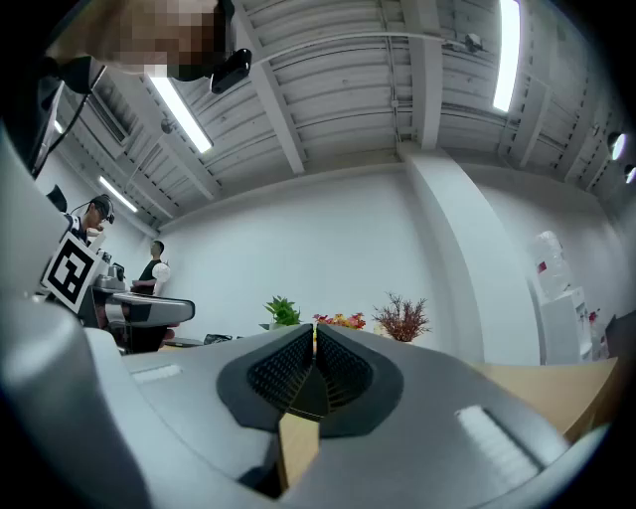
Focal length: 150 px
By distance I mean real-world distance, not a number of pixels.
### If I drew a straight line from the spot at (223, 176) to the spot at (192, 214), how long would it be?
3.2 feet.

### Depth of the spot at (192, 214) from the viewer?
7.5 feet.

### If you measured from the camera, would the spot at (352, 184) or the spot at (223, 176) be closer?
The spot at (352, 184).

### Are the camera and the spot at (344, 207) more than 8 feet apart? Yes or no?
No.

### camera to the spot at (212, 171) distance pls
6.4 feet.

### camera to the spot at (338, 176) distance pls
5.6 feet.

